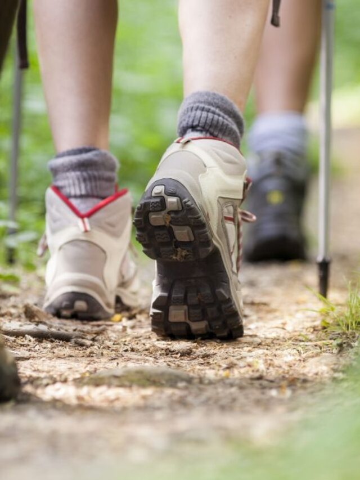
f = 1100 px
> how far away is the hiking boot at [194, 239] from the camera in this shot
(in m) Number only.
1.23
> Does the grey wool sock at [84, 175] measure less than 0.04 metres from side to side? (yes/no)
no
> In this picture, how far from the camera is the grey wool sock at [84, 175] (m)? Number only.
1.47
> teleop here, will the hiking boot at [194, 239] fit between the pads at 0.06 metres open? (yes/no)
no
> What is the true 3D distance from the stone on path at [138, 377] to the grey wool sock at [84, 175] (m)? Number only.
0.45
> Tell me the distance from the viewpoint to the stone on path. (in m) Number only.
1.09
